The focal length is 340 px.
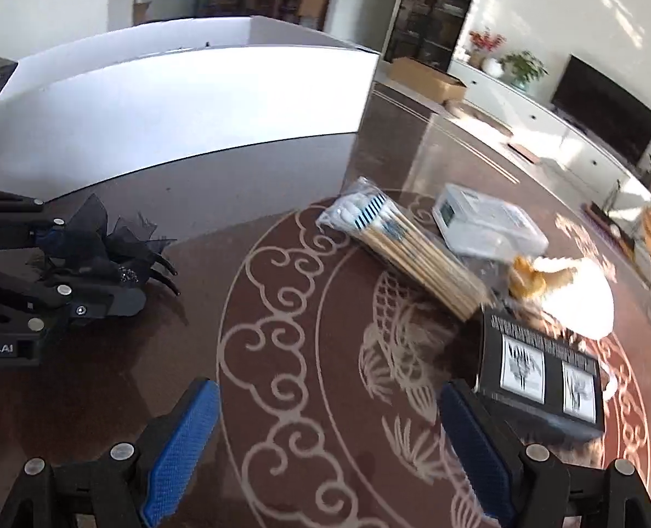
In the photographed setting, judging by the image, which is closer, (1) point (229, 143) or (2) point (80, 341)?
(2) point (80, 341)

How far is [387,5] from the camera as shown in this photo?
11.588 ft

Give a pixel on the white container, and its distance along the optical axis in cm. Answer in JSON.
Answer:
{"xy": [188, 108], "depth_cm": 24.5}

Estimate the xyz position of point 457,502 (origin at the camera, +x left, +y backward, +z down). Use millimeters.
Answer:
(-63, -122, 112)

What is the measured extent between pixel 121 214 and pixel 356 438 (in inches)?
8.35

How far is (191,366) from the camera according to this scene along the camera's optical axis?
0.488ft

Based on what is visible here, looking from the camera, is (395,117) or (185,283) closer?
(185,283)

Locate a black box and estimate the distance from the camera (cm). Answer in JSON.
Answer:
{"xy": [539, 382], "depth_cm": 13.8}

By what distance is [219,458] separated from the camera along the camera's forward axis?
12.2 cm

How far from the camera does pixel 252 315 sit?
0.176 meters

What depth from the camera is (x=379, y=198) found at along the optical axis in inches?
8.74

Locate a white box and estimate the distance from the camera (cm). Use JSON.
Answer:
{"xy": [487, 226], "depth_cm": 23.4}

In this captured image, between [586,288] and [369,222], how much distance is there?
0.569 feet

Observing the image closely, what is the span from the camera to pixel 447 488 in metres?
0.127

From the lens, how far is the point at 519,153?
2.065 m

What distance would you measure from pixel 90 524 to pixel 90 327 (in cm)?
10.3

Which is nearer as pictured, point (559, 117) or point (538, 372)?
point (538, 372)

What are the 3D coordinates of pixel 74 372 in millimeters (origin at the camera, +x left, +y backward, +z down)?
(127, -129, 51)

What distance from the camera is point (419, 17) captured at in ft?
8.256

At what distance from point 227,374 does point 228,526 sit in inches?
2.81
